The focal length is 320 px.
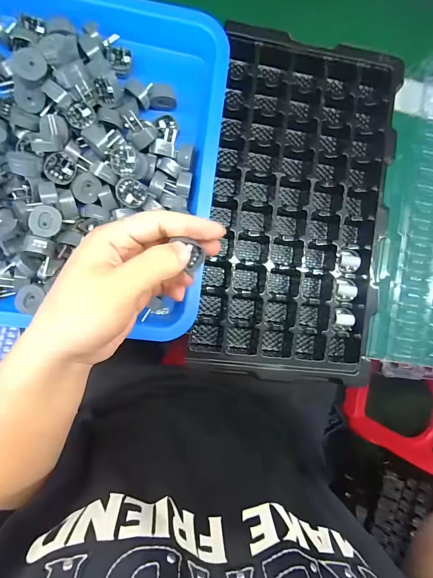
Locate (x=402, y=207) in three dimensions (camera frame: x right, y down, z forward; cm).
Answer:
(21.3, -9.3, 36.3)

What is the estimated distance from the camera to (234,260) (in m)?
0.33

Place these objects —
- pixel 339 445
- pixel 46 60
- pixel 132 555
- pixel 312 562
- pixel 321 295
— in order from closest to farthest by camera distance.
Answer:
1. pixel 132 555
2. pixel 312 562
3. pixel 46 60
4. pixel 321 295
5. pixel 339 445

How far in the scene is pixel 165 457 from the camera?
0.929ft

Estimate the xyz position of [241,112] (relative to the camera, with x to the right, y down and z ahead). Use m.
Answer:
(0.026, -0.185, 0.332)

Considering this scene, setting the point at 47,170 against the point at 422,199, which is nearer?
the point at 47,170

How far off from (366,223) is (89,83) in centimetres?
31.4

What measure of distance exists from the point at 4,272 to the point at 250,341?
0.26m

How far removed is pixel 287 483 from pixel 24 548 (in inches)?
8.74

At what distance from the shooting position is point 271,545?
22.2cm

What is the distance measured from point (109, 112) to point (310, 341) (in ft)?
1.06

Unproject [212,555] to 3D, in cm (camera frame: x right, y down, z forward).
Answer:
(-0.3, 18.5, 21.9)

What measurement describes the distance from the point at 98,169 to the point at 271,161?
18.6cm

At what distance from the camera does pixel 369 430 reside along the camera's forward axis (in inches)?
38.00

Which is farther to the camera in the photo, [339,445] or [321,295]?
[339,445]

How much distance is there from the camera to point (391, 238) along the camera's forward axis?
369 mm

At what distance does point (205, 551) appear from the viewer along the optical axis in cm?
22.1

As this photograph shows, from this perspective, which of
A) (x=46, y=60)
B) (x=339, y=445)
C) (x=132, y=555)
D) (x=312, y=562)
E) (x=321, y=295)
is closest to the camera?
(x=132, y=555)

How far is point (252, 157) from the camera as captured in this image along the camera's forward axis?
0.36 meters

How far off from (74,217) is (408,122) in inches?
14.97

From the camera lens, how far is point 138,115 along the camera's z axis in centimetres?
32.6

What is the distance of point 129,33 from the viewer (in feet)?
1.13
